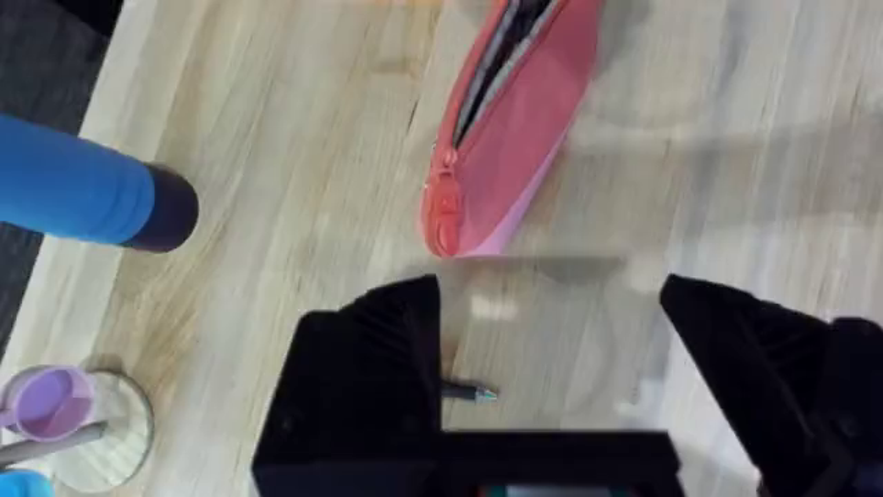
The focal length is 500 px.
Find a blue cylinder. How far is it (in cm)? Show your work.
Pixel: (80, 193)
Edge pixels: (77, 237), (104, 147)
Span in the image = √((104 − 77)² + (237 − 147)²) = 94 px
Actual span ≈ 6.8 cm
Distance = focal length × actual span ÷ span in the image = 500 × 6.8 ÷ 94 = 36.2 cm
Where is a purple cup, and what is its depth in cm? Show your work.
Pixel: (47, 405)
Edge pixels: (47, 366), (47, 441)
Span in the image = 441 − 366 = 75 px
Actual span ≈ 5.6 cm
Distance = focal length × actual span ÷ span in the image = 500 × 5.6 ÷ 75 = 37.3 cm
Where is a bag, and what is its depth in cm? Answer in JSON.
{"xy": [522, 82], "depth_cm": 34.7}
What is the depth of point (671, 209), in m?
0.396
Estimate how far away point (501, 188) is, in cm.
35.7
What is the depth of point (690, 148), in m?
0.399
